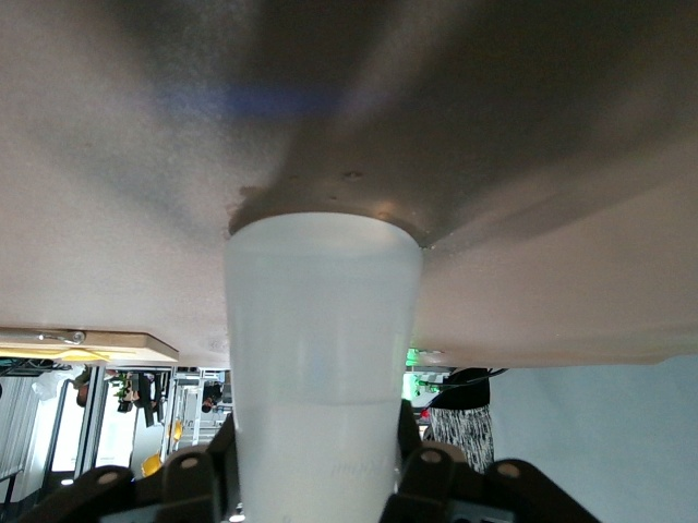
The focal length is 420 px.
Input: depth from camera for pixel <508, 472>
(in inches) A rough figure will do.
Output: About 4 in.
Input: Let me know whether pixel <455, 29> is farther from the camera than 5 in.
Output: Nope.
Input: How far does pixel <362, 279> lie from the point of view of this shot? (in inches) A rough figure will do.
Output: About 5 in.
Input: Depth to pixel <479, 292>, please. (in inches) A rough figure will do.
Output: About 9 in.
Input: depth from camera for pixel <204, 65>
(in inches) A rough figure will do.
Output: About 3 in.
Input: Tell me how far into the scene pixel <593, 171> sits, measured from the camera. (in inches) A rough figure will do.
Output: About 4 in.
